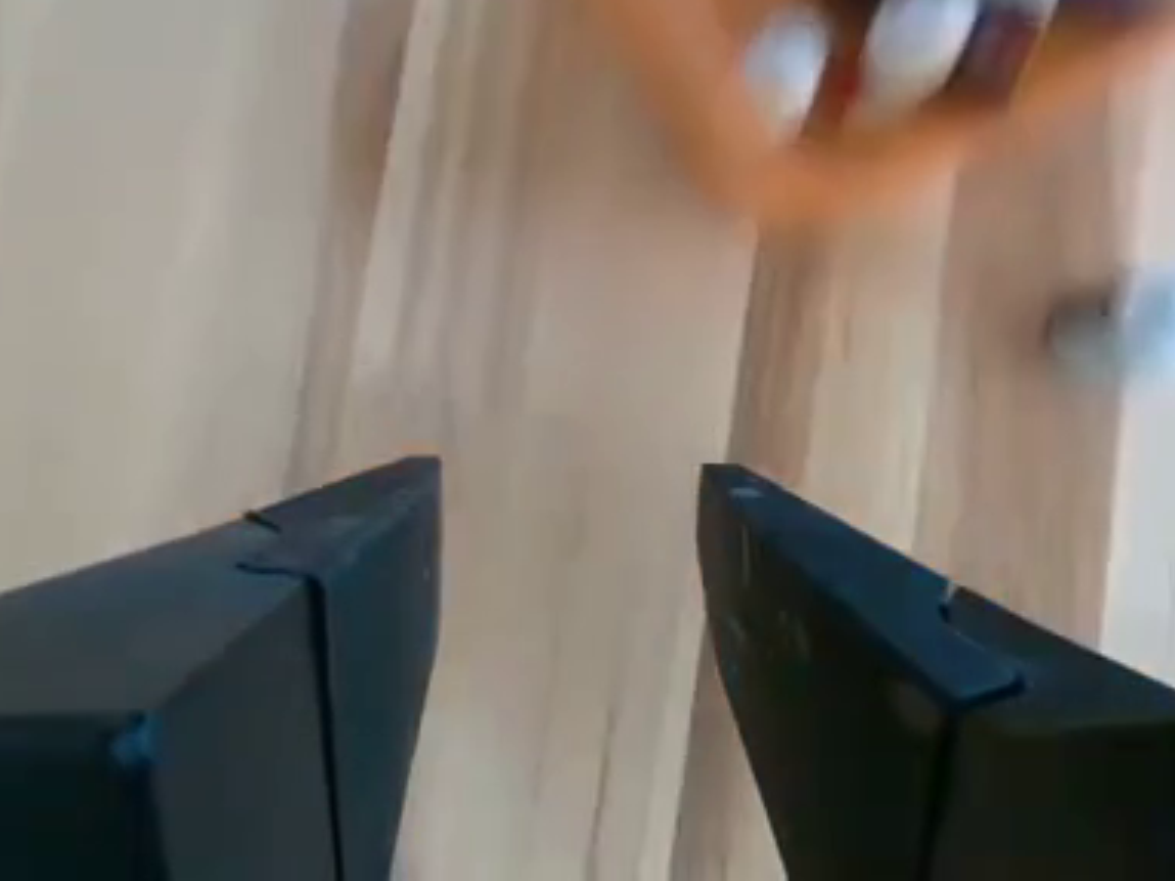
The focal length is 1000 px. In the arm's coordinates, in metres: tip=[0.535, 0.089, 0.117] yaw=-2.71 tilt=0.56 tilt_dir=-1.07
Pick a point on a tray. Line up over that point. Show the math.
Tray: at (716, 115)
Spot straight below the gripper: (560, 511)
Gap right in the picture: about 0.036 m
Gap up in the picture: about 0.090 m
Picture right, in the arm's axes = (cos(yaw), sin(yaw)) = (cos(-2.71), sin(-2.71)) = (-0.908, -0.418)
Picture up, in the arm's axes = (-sin(yaw), cos(yaw)) = (0.418, -0.908)
Move = gap right * picture right + gap up * picture up = 0.036 * (-0.908, -0.418) + 0.090 * (0.418, -0.908) = (0.005, -0.097) m
New position = tip + move = (0.535, 0.089) + (0.005, -0.097) = (0.540, -0.008) m
Distance to move = sqrt(0.005^2 + (-0.097)^2) = 0.097 m
Lined up already (within 0.02 m)? 0.097 >= 0.02, so no
